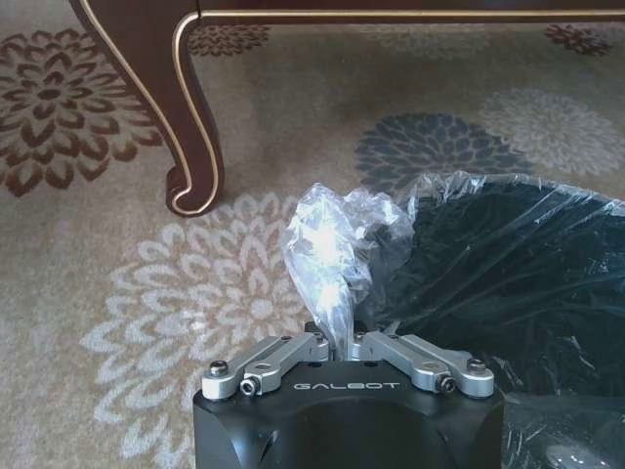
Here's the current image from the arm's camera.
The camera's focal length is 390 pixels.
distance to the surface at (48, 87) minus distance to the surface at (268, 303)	262 millimetres.
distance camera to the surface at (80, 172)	672 millimetres.
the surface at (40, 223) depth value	598 millimetres.
